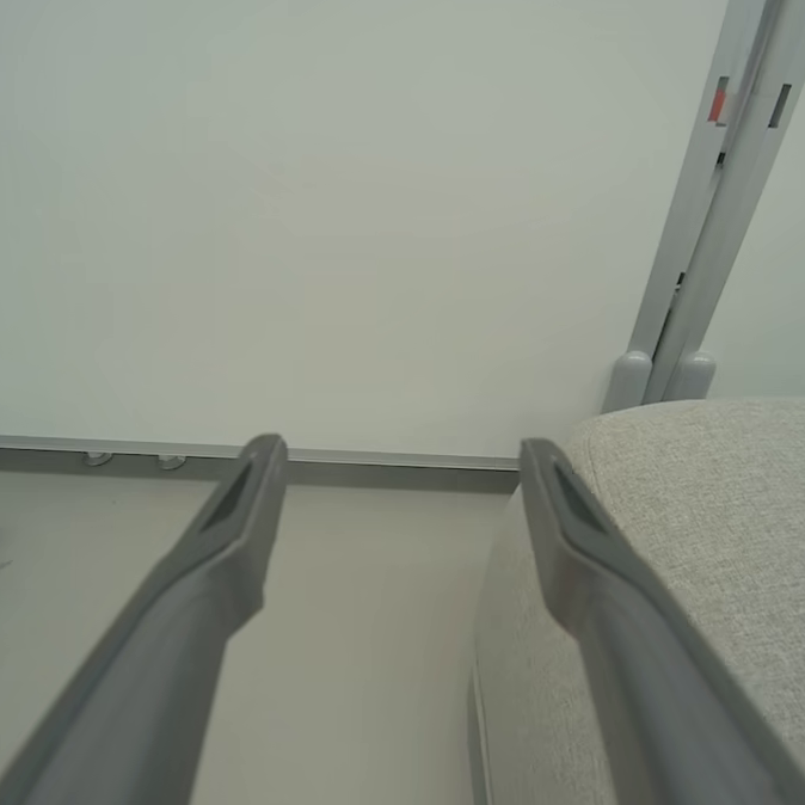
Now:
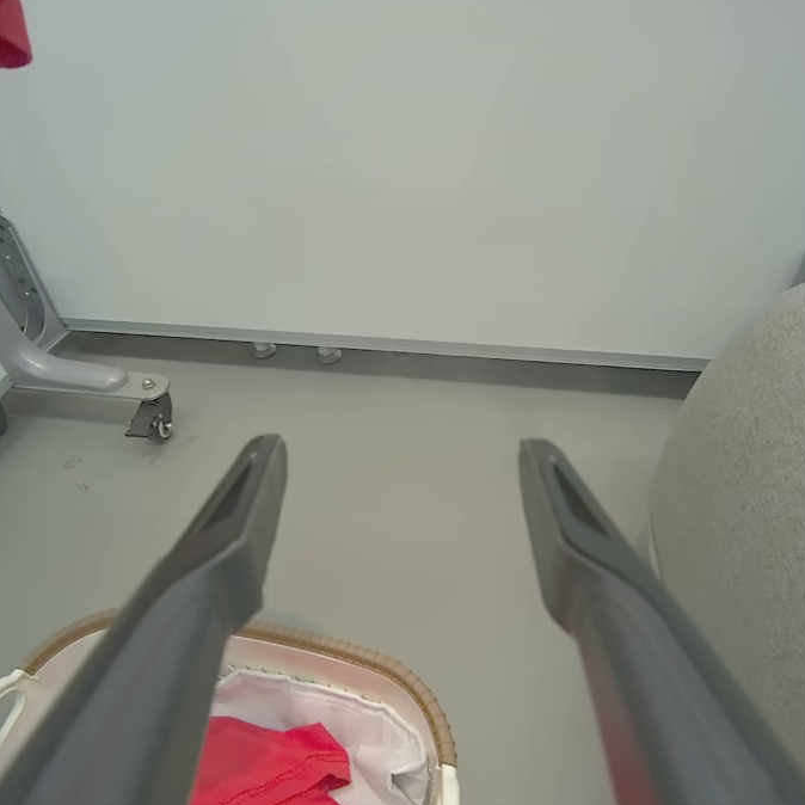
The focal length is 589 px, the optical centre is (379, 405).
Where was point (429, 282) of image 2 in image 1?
[266, 390]
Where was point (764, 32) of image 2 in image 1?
[558, 170]
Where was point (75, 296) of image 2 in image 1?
out of view
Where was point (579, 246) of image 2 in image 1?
[411, 357]
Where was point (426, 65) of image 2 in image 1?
[245, 185]
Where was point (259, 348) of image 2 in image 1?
[92, 456]
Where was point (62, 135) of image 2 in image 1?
out of view
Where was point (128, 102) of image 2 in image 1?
out of view
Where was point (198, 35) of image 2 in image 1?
[3, 143]
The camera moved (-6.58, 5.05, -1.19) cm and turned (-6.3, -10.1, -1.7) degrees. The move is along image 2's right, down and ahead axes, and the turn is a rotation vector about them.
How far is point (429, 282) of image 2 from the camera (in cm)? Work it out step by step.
Same point in image 1: (266, 390)
Lens distortion: small
Without the rotation = (266, 390) rotated by (6.3, 10.1, 1.7) degrees = (372, 324)
Shift in x = 372 − 429 = -57 px
Pixels from centre = 372 − 379 = -7 px
Depth = (focal length × move right − pixels from centre × move ahead) ÷ shift = (589 × (-6.58) − (-7) × (-1.19)) ÷ (-57) = (-3875.62 − 8.33) ÷ (-57) = -3883.95 ÷ (-57) = 68.1 cm
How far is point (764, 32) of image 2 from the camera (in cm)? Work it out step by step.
Same point in image 1: (558, 170)
Lens distortion: too large to triangulate
Estimated depth ≈ 47.2 cm
